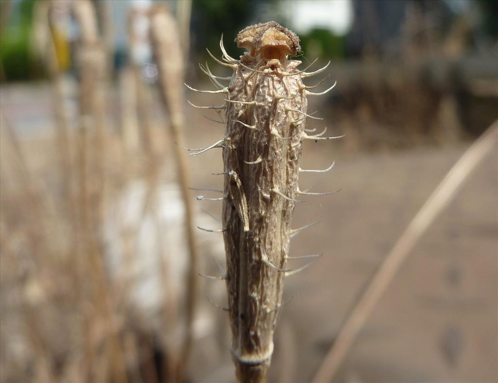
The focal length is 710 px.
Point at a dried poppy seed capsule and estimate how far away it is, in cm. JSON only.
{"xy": [260, 189], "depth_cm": 4.6}
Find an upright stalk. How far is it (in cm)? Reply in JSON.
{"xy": [175, 111], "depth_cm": 6.9}
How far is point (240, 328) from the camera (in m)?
0.049
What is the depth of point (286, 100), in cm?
4.6
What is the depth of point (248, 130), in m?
0.046
